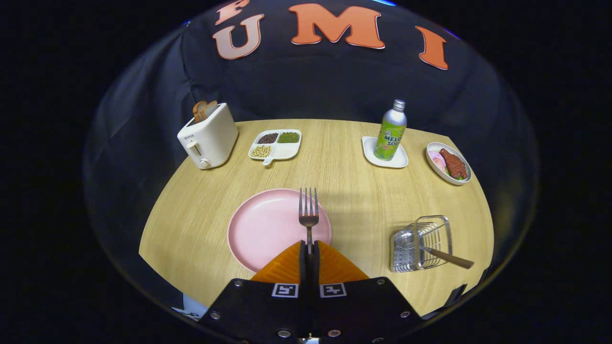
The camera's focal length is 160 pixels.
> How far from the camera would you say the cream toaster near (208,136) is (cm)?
Approximately 33.8 centimeters.
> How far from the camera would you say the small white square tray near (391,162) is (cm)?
Approximately 39.0 centimeters.
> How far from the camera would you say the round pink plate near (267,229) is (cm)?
Approximately 28.5 centimeters.
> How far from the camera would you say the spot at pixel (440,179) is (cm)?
Approximately 33.7 centimeters.
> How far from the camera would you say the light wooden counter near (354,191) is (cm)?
Approximately 34.2 centimeters.
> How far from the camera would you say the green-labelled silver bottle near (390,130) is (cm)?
Approximately 31.7 centimeters.
